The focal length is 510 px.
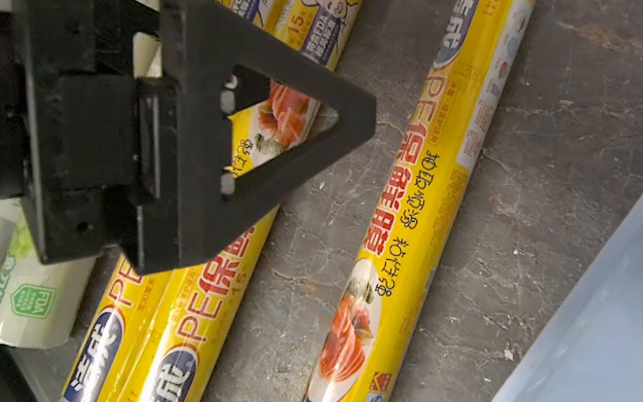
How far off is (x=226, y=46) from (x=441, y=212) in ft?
0.45

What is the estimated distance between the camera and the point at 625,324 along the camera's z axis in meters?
0.22

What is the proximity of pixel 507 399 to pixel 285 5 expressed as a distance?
244 mm

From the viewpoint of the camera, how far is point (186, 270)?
11.92 inches

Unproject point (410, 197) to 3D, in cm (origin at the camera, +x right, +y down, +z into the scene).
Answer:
(4.6, -0.2, 24.9)

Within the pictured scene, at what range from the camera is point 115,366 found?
319 millimetres

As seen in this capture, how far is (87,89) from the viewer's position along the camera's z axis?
137 mm

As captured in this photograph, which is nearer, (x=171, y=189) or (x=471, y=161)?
(x=171, y=189)

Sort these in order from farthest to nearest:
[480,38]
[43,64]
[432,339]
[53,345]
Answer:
[53,345]
[432,339]
[480,38]
[43,64]

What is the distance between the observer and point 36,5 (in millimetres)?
131

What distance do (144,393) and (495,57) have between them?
0.25 m

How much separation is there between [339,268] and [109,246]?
0.545 feet

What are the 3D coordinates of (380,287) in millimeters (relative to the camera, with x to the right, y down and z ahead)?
(30, 39, 247)

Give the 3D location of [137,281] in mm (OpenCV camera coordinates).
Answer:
(-100, 42, 320)

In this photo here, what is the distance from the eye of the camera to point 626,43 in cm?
24.3

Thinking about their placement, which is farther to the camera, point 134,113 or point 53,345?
point 53,345

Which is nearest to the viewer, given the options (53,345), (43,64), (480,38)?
(43,64)

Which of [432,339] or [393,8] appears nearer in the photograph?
[432,339]

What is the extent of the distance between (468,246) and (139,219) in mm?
174

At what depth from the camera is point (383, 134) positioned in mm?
305

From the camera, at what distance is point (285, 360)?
0.31 metres

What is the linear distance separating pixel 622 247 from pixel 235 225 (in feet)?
0.42

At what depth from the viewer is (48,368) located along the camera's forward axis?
39.7 centimetres
